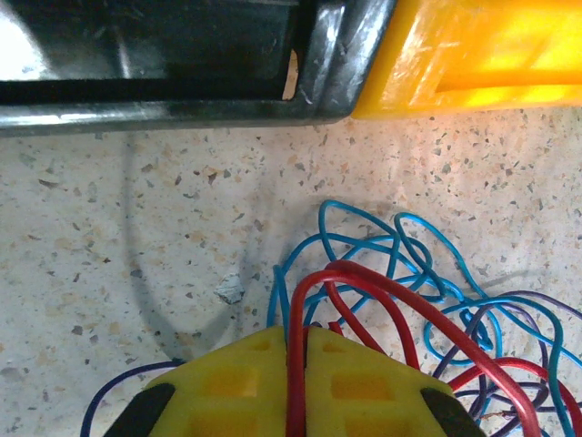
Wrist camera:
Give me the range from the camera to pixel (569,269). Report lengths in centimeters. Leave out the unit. 14.6
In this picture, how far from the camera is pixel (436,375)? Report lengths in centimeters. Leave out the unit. 12.1
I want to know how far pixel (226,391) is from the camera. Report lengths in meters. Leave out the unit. 0.073
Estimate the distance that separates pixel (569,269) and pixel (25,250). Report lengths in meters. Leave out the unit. 0.191
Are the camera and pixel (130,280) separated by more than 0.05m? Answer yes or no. Yes.
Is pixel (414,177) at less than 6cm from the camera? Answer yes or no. No.
